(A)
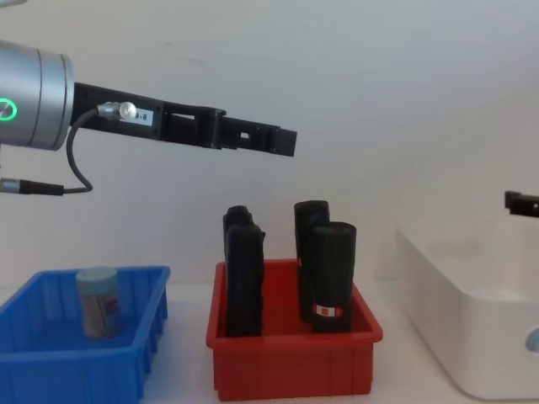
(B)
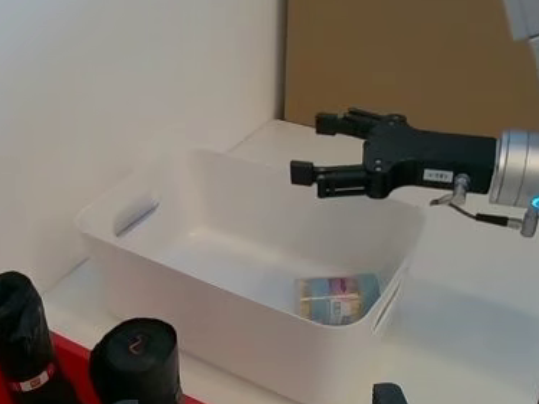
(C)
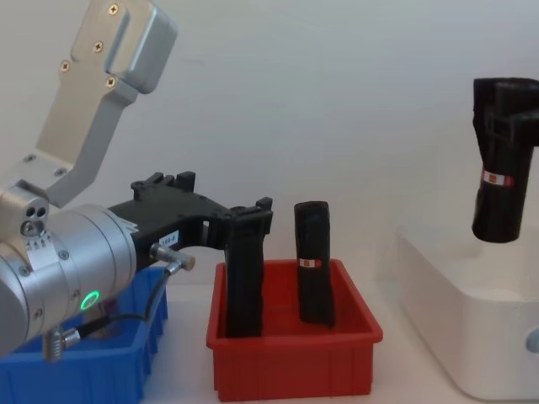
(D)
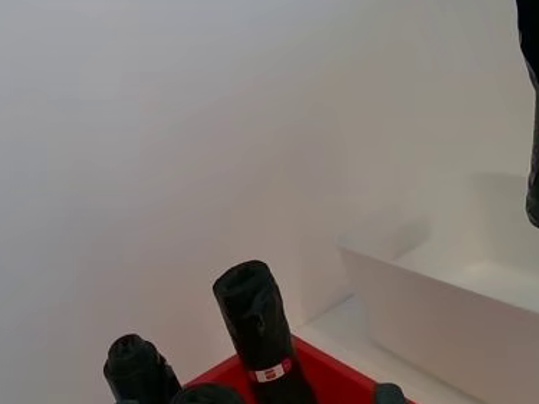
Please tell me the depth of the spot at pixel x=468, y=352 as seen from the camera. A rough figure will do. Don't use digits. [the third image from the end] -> five hundred fifty-three millimetres
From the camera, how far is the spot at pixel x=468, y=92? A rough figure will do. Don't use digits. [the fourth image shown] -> seven hundred fourteen millimetres
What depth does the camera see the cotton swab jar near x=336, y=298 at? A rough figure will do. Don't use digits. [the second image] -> five hundred twenty-eight millimetres
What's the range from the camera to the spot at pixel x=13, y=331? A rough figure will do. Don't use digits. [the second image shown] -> three hundred sixty-two millimetres
